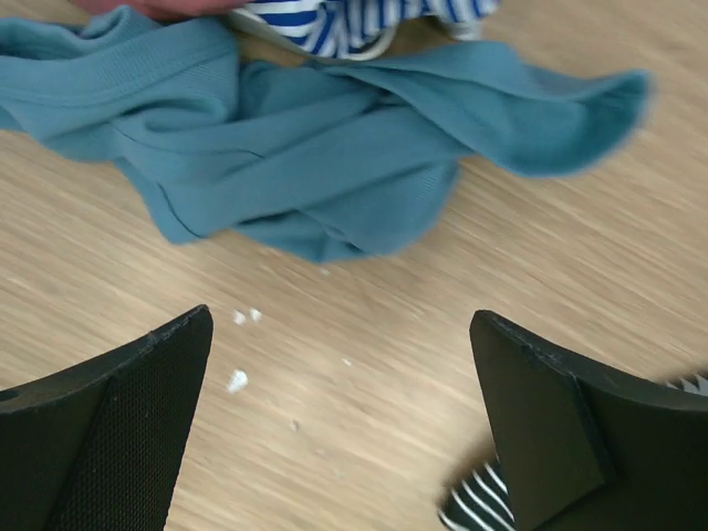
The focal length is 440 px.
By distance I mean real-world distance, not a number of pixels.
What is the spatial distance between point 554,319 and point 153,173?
0.826 feet

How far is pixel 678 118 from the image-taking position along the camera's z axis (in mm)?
268

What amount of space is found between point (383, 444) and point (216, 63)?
0.243 metres

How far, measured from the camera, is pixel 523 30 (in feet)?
0.855

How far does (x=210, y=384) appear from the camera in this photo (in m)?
0.277

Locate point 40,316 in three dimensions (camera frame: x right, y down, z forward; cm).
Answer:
(-19.7, 3.1, 26.9)

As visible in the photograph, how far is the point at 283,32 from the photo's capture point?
19.7cm

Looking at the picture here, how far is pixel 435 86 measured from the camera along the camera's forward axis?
215mm

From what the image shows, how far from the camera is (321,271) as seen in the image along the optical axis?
0.892ft

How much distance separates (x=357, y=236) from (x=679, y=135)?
215 mm

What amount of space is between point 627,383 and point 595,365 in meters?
0.012

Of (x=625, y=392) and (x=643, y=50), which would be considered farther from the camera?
(x=643, y=50)

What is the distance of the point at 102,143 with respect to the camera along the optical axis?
22.2 cm

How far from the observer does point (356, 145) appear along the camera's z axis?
218 mm

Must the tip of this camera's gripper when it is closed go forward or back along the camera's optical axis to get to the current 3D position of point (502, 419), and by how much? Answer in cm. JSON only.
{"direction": "back", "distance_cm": 2.6}

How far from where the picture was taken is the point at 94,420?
8.1 cm

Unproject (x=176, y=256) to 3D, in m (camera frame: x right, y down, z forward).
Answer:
(-0.111, -0.007, 0.268)

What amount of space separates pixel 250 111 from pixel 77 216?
13.1 centimetres

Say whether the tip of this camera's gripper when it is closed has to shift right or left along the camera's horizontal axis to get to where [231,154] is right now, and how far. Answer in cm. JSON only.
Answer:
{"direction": "left", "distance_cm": 5.8}

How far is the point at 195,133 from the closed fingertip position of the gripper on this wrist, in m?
0.123

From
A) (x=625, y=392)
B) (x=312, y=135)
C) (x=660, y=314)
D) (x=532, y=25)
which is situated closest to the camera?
(x=625, y=392)

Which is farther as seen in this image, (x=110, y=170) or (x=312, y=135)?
(x=110, y=170)

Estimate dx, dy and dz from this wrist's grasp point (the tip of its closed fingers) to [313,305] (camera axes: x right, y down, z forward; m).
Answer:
(-0.023, 0.006, 0.125)

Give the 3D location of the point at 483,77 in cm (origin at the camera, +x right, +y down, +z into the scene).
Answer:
(6.3, -9.2, 21.0)

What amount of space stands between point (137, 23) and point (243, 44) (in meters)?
0.072

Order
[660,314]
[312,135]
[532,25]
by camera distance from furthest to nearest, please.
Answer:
1. [660,314]
2. [532,25]
3. [312,135]

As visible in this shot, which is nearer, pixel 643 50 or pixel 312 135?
pixel 312 135
